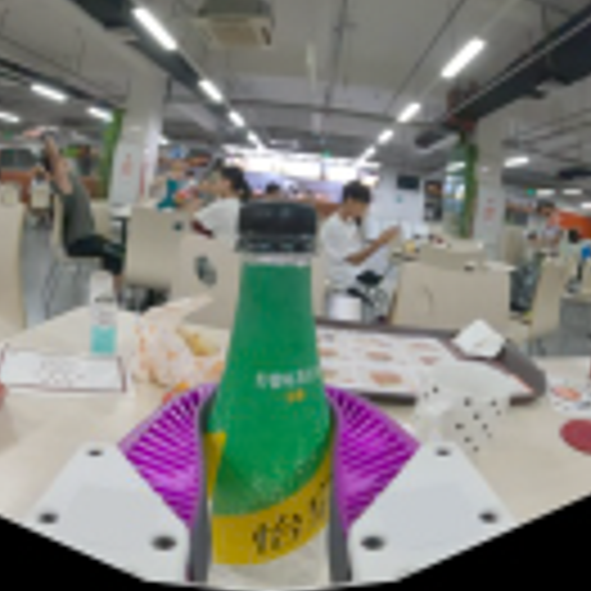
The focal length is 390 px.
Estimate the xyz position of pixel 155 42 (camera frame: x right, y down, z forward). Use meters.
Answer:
(-1.796, -3.204, 4.079)

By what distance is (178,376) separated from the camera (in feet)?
1.343

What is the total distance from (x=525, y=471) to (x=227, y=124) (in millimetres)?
7967

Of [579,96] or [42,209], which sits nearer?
[579,96]

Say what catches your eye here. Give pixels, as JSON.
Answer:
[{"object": "bottle", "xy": [272, 403]}]

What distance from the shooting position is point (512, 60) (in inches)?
167.72

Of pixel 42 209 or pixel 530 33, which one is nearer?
pixel 530 33

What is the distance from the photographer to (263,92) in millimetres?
6675

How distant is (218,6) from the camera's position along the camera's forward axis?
330.3cm

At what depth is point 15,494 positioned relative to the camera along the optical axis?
0.631ft

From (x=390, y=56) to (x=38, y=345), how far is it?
6013mm

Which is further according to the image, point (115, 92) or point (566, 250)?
point (115, 92)

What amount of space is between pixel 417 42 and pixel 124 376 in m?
5.600

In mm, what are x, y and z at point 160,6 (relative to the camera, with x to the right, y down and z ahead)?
(-1708, -3614, 3792)

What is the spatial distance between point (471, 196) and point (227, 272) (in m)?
7.015

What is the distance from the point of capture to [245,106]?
7.066 m

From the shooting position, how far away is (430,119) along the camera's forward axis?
7170 mm

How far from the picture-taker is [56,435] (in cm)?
27.6
